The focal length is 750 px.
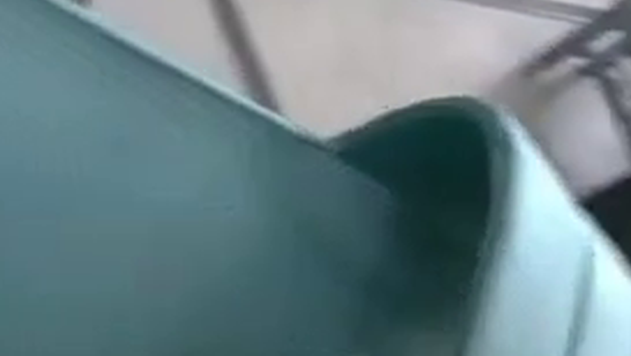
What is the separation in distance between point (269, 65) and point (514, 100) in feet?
3.849

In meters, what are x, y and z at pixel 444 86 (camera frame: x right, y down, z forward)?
(0.450, -0.311, 2.590)

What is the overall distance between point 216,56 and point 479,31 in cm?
130.9

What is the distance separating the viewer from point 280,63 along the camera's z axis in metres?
2.122

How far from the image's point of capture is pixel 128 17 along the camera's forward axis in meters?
1.864

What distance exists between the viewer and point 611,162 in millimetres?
3159

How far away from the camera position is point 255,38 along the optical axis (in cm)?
209.9

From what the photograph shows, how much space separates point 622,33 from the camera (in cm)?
272.6

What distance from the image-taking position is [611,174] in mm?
3117

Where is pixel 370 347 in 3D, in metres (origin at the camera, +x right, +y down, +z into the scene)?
(0.011, 0.033, 0.143)

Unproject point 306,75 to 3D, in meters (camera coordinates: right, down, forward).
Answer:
(-0.013, -0.279, 2.159)

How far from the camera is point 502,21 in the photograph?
3.081 meters

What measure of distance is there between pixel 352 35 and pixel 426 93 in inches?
12.43

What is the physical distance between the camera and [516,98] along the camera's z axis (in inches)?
113.58

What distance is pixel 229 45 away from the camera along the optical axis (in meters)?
2.040
